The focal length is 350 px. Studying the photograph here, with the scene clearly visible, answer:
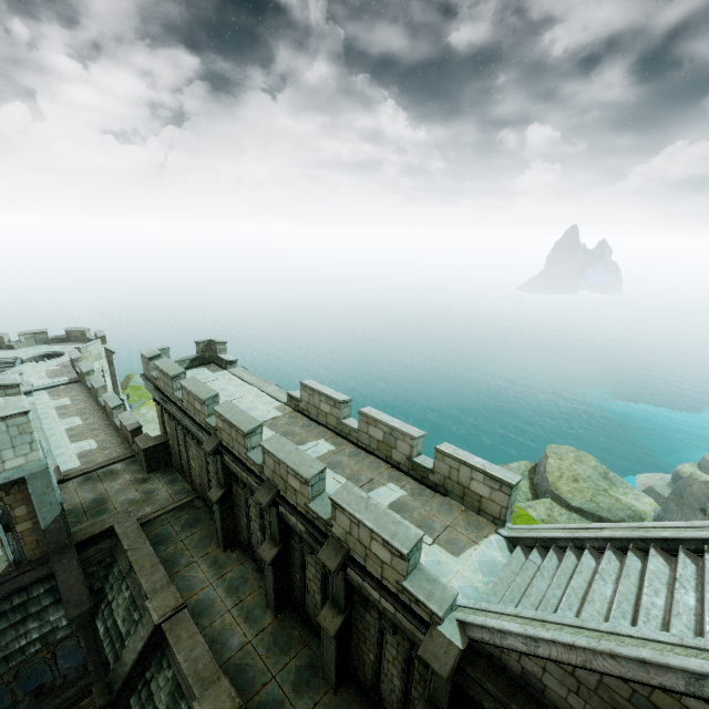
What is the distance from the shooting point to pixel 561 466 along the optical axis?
17.8 metres

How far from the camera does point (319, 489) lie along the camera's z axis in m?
9.27

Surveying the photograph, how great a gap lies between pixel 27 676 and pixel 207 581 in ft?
29.4

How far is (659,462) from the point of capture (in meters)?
54.6

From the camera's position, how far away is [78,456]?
63.6ft

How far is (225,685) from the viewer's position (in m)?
9.03

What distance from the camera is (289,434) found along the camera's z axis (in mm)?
13117

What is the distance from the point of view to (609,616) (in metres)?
5.58

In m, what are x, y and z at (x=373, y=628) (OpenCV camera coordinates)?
(0.47, 6.70, 8.66)

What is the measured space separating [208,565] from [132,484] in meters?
6.73

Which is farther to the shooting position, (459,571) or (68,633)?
(68,633)

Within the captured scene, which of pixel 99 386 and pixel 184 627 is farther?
pixel 99 386

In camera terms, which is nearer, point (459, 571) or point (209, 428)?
point (459, 571)

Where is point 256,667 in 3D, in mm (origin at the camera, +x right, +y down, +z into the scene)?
(-2809, 8966, 10156)

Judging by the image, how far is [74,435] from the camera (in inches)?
837

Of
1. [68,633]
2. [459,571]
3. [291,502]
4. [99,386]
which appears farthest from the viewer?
[99,386]

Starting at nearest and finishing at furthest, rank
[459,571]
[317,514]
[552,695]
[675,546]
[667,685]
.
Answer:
[667,685], [552,695], [675,546], [459,571], [317,514]

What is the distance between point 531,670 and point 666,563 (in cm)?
306

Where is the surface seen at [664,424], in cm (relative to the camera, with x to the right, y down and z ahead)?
(5454, 1239, 6244)

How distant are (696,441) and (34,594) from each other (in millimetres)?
80548

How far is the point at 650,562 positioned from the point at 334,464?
7.89m

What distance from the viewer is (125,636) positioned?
1168 centimetres

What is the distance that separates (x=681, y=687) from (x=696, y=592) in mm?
1863
